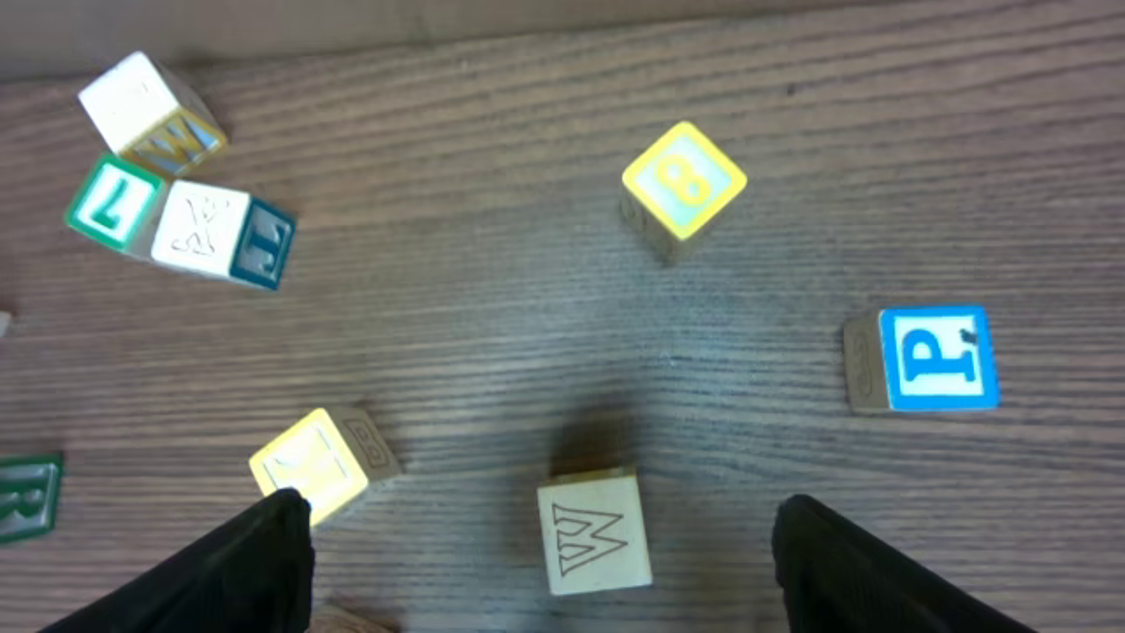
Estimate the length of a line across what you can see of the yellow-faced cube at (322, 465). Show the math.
Real size ≈ 3.1 cm
Opposite edges: (295, 423), (349, 506)
Size in the image = √((349 − 295)² + (506 − 423)²) = 99 px
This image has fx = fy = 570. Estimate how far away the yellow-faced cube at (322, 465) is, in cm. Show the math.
Depth = focal length × real size ÷ size in the image = 570 × 3.1 ÷ 99 = 17.8 cm
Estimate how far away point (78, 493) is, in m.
0.21
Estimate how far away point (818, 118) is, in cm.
20.7
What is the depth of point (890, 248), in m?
0.20
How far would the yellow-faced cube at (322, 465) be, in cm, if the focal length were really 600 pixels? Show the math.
Depth = focal length × real size ÷ size in the image = 600 × 3.1 ÷ 99 = 18.8 cm
